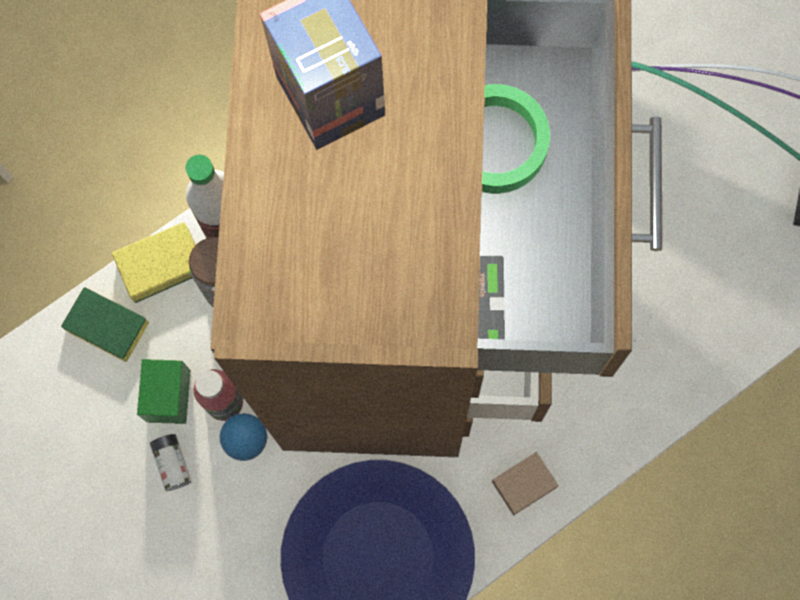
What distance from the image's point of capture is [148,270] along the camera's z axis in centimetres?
164.1

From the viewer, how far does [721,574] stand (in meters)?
2.281

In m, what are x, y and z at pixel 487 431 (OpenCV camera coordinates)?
(0.106, 0.159, 1.616)

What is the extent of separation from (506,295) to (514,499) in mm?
422

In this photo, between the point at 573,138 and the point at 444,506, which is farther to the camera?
the point at 444,506

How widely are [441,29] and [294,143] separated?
0.161 m

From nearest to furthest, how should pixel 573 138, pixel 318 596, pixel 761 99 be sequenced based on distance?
pixel 573 138, pixel 318 596, pixel 761 99

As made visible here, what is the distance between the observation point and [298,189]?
111.0cm

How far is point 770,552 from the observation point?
2.289 meters

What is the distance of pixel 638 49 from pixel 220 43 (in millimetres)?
1044

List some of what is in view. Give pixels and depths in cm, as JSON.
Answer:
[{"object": "box", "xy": [325, 66], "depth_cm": 100.6}, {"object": "ball", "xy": [243, 437], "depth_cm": 156.2}]

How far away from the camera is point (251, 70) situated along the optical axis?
113.7cm

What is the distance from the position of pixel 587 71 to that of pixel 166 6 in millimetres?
1468

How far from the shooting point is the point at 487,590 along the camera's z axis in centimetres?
228.0

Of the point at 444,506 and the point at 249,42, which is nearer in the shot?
the point at 249,42

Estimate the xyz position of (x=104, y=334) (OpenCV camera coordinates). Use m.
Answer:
(-0.360, 0.042, 1.628)

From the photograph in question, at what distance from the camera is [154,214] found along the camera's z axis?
2454 millimetres

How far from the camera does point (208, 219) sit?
1544mm
